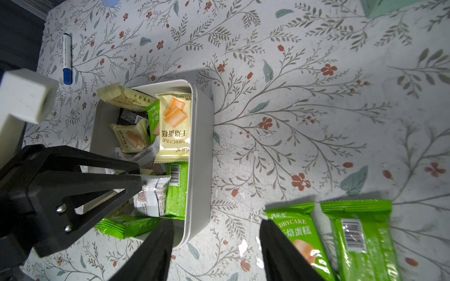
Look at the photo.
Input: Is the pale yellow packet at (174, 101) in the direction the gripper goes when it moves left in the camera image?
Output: yes
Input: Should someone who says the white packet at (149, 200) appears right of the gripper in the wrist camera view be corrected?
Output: yes
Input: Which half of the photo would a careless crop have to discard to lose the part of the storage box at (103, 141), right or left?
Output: left
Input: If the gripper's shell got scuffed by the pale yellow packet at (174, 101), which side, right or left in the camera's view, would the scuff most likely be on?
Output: left
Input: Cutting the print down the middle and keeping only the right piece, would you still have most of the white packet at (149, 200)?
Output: no
